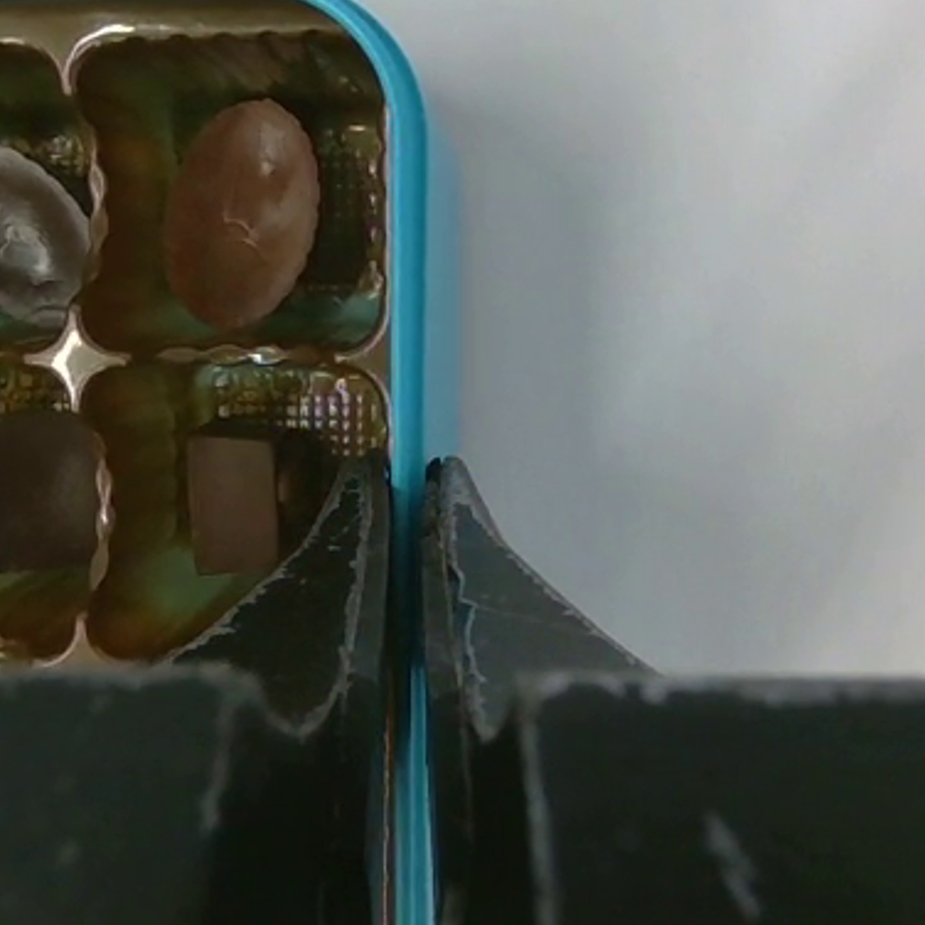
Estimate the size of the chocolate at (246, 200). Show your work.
Physical size ≈ 3.4 cm
Opposite edges: (208, 323), (277, 105)
Size in the image = √((277 − 208)² + (323 − 105)²) = 229 px
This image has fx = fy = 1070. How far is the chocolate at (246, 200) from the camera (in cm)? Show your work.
Depth = focal length × physical size ÷ size in the image = 1070 × 3.4 ÷ 229 = 15.9 cm
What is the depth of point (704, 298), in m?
0.192
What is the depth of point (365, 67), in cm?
14.5
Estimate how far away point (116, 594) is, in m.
0.173
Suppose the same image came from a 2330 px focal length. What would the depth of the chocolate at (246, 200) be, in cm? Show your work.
Depth = focal length × physical size ÷ size in the image = 2330 × 3.4 ÷ 229 = 34.6 cm
